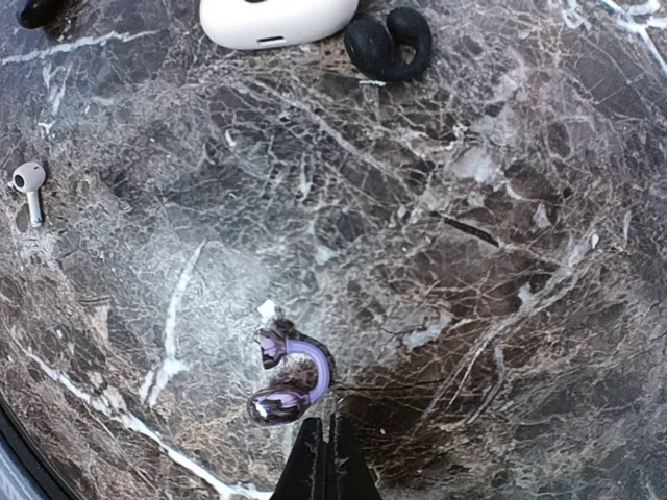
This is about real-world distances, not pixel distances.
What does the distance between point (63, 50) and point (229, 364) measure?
0.618 feet

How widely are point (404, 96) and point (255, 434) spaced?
0.120m

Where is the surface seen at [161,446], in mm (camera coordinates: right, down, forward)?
(-67, 81, 122)

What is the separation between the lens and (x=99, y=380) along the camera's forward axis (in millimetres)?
130

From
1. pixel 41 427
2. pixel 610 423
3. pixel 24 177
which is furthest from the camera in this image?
pixel 41 427

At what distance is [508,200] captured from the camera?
9.1 cm

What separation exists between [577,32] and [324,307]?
12.5cm

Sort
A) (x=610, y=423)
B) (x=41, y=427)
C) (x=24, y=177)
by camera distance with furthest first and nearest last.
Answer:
(x=41, y=427) → (x=24, y=177) → (x=610, y=423)

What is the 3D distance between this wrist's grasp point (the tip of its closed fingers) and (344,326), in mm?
32

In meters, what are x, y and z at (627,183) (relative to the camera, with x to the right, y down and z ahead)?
(0.094, -0.021, 0.081)

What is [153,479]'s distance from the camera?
12.5cm

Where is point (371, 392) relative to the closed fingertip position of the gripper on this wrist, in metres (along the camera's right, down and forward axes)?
(0.014, -0.009, 0.008)

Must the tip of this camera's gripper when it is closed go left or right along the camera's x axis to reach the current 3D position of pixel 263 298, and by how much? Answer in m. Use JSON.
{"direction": "left", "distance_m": 0.019}

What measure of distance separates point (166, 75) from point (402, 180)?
0.326 feet

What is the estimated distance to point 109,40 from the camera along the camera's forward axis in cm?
12.9

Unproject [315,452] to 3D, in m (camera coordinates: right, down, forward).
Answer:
(-0.002, 0.046, 0.073)

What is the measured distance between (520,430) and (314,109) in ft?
0.392

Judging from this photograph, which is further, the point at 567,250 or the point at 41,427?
the point at 41,427

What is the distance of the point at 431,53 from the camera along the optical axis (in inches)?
3.77

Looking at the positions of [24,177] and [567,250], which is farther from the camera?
[24,177]

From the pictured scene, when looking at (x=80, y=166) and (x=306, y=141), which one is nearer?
(x=306, y=141)

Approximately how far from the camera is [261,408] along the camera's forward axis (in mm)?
102

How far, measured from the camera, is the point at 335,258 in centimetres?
10.4

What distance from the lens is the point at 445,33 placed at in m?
0.094

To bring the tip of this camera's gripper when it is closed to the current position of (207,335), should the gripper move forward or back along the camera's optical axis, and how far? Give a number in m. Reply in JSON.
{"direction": "forward", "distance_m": 0.021}

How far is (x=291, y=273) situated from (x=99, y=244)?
0.086 meters

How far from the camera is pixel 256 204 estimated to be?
11.0cm
